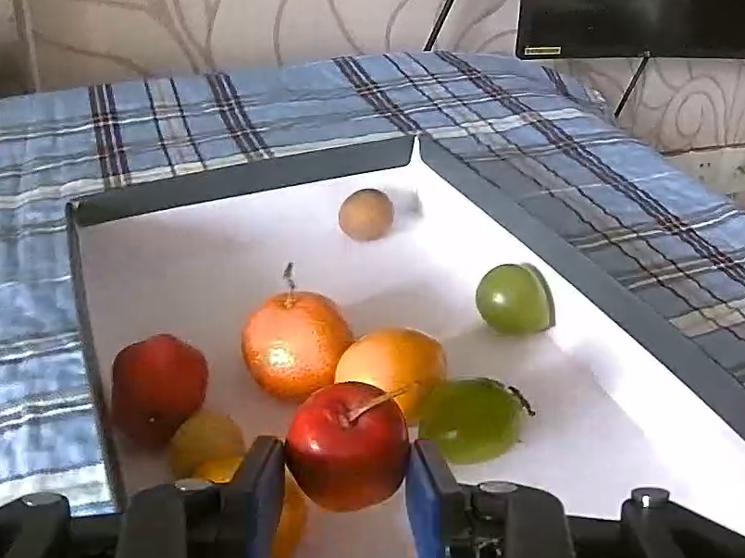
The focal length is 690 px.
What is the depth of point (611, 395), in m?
0.237
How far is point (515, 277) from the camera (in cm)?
26.0
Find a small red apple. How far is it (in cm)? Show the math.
Position in the image: (345, 438)
Endpoints: (347, 382), (347, 511)
Span in the image = 511 - 382 = 129 px
Real span ≈ 2.8 cm
Distance = focal length · real span / span in the image = 690 · 2.8 / 129 = 15.0 cm
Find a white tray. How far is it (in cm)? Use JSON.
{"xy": [180, 258], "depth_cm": 30.2}
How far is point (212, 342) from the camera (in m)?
0.263
